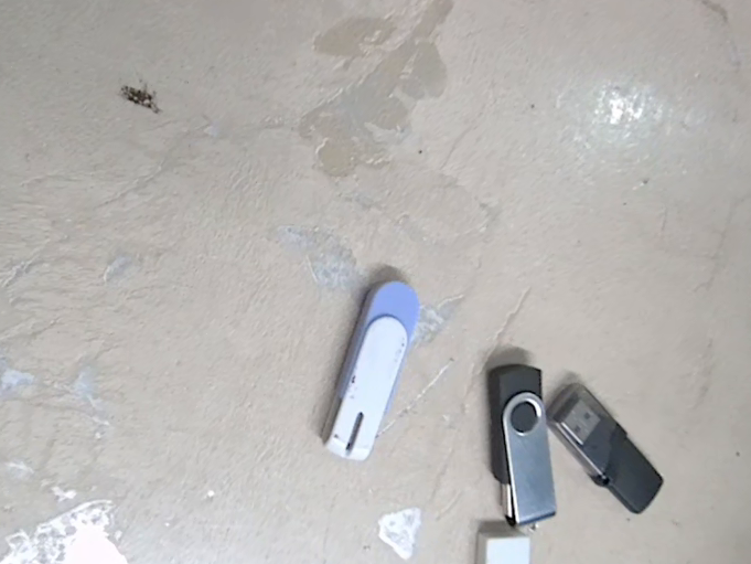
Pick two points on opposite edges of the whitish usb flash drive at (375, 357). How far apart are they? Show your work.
Physical size ~ 6.0 cm
Opposite edges: (341, 456), (402, 282)
Size in the image = sqrt((402 - 341)**2 + (456 - 282)**2) = 184 px
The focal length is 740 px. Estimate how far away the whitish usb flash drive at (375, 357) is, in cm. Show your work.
Distance from the camera = focal length * physical size / size in the image = 740 * 6.0 / 184 = 24.1 cm
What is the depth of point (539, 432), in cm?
26.9
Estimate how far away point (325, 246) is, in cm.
25.7
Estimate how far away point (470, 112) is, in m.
0.267
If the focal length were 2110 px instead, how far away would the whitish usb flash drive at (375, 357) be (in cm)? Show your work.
Distance from the camera = focal length * physical size / size in the image = 2110 * 6.0 / 184 = 68.8 cm
